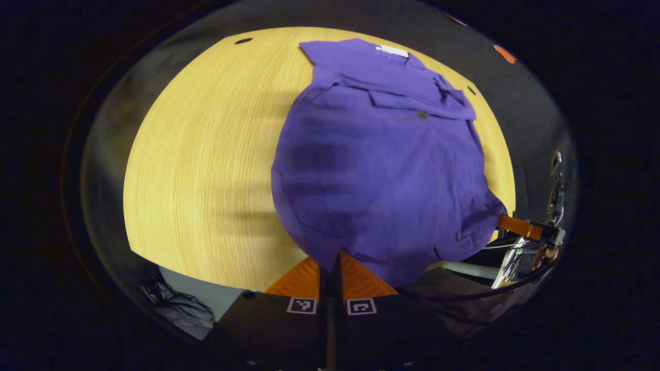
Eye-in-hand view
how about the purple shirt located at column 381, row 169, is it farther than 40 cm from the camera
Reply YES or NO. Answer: NO
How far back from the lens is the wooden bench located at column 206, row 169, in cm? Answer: 18.7
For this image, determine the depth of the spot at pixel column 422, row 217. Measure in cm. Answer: 21.2
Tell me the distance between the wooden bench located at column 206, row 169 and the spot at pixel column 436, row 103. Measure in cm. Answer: 43.8
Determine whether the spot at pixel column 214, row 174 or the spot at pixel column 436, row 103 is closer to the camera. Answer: spot at pixel column 214, row 174
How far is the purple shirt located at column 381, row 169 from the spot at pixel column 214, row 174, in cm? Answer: 23.4
